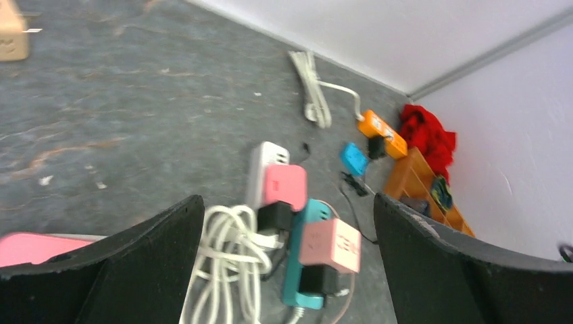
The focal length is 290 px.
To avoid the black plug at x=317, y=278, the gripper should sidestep left.
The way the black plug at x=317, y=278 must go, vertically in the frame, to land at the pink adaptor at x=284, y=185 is up.
